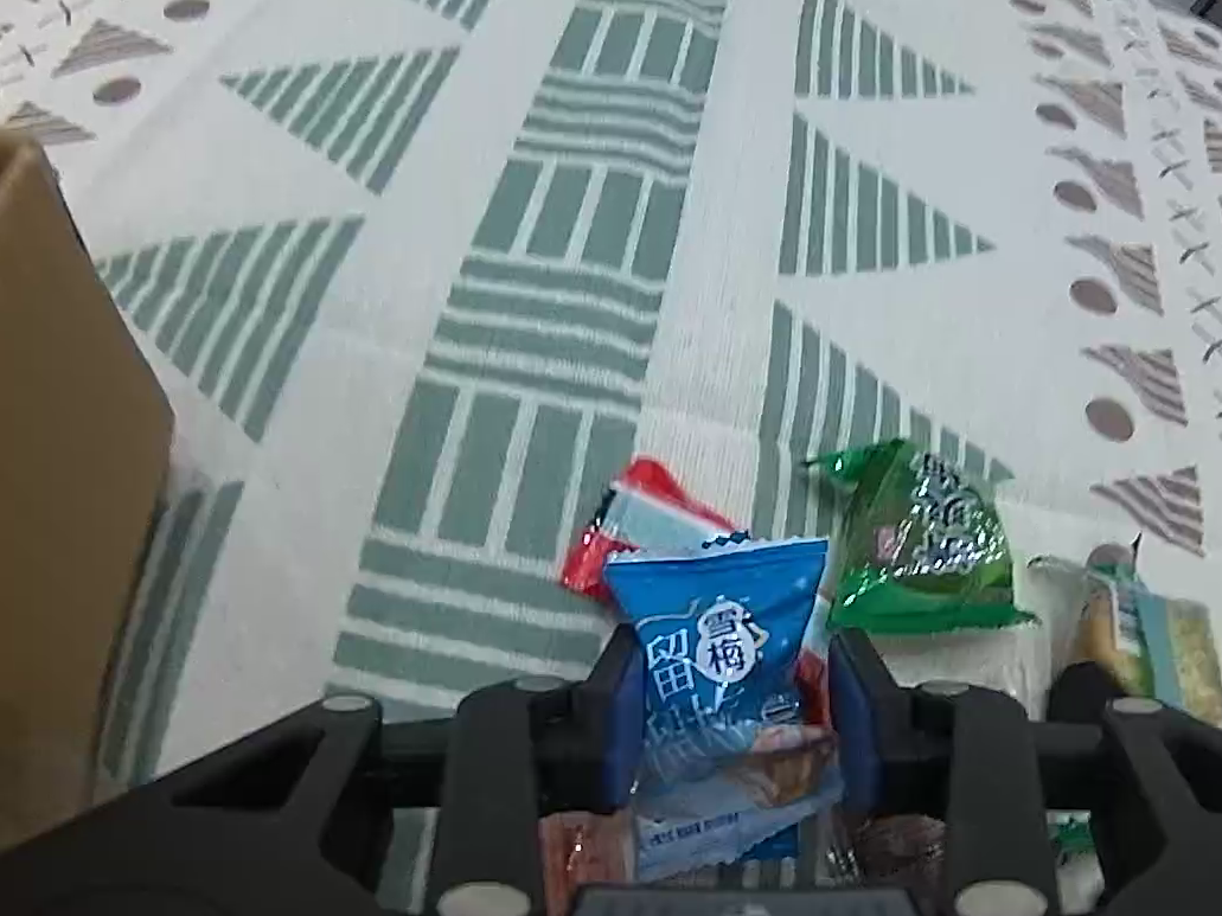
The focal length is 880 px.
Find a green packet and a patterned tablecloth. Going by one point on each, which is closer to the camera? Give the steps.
Green packet: pixel (927, 540), depth ≈ 18.0 cm
Patterned tablecloth: pixel (542, 39), depth ≈ 26.2 cm
Comparison: 18.0 < 26.2
Closer to the camera: green packet
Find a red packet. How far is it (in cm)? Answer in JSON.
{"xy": [634, 518], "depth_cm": 18.3}
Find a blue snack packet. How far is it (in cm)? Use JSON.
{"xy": [718, 631], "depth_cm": 14.0}
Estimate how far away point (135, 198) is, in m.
0.190
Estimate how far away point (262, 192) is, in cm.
20.4
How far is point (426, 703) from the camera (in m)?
0.158
